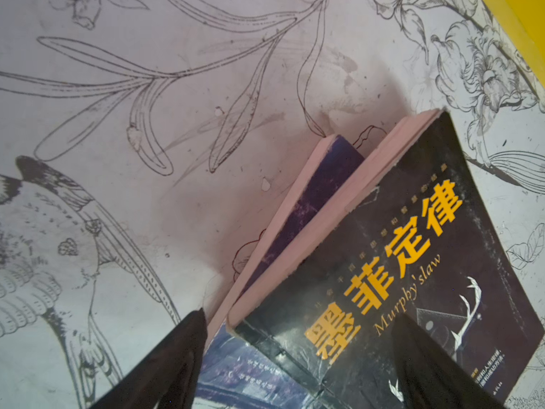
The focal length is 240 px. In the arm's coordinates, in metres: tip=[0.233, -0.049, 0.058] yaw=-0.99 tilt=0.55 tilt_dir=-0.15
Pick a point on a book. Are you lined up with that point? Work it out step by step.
Book: at (398, 249)
Going straight down, the gripper lands at: (280, 305)
Offset right in the picture ≈ 0.069 m
Offset up in the picture ≈ 0.017 m
Picture right, in the arm's axes = (cos(yaw), sin(yaw)) = (cos(-0.99), sin(-0.99)) = (0.549, -0.836)
Picture up, in the arm's axes = (-sin(yaw), cos(yaw)) = (0.836, 0.549)
Move = offset right · picture right + offset up · picture up = 0.069 · (0.549, -0.836) + 0.017 · (0.836, 0.549) = (0.052, -0.048) m
New position = tip + move = (0.233, -0.049) + (0.052, -0.048) = (0.285, -0.097) m
Distance to move = √(0.052² + (-0.048)²) = 0.071 m
Lined up (within 0.02 m)? 0.071 ≥ 0.02, so no
